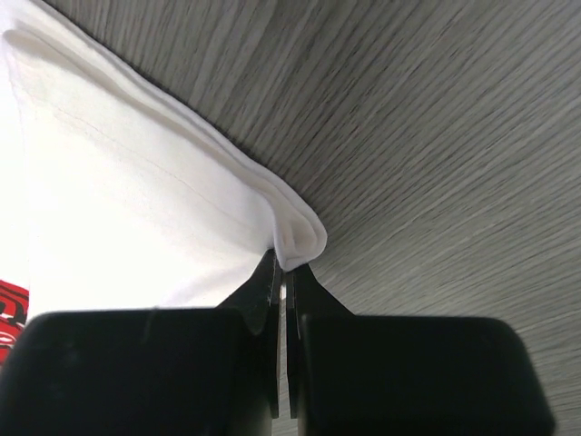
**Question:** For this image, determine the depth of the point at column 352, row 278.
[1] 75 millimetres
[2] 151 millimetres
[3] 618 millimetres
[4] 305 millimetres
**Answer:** 2

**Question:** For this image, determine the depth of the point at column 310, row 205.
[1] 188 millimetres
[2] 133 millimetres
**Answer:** 2

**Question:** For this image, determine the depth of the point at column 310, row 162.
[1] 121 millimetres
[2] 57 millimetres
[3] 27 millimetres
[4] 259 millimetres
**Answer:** 1

